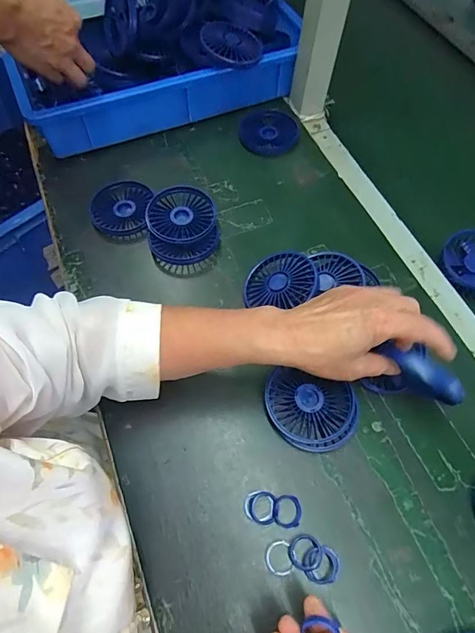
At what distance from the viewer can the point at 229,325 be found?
33.8 cm

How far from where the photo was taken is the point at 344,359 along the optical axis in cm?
33.4

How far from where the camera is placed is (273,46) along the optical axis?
0.616m

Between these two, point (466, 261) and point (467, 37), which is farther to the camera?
point (467, 37)

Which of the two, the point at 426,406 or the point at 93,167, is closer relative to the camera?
the point at 426,406

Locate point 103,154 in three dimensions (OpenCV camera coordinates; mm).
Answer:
(-195, -236, 589)

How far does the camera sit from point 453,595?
34.6 cm

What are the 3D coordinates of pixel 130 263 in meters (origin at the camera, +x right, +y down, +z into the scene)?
(-0.135, -0.066, 0.508)

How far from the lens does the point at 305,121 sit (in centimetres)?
61.9

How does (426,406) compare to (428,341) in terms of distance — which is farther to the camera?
(426,406)

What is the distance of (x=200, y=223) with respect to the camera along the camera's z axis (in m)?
0.509

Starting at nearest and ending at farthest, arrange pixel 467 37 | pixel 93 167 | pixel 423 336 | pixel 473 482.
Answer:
pixel 423 336 < pixel 473 482 < pixel 93 167 < pixel 467 37

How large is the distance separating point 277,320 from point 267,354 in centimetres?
3.0

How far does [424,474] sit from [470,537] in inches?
2.40

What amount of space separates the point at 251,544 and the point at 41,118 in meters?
0.555

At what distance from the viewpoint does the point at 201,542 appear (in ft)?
1.201

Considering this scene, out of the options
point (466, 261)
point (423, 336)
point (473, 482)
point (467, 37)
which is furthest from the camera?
point (467, 37)

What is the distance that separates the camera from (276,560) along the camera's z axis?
356mm

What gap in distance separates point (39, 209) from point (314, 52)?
0.464 meters

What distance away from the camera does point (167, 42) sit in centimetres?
57.9

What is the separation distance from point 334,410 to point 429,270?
0.234m

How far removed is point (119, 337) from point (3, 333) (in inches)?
3.38

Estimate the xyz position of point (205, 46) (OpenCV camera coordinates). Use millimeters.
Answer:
(-43, -371, 555)
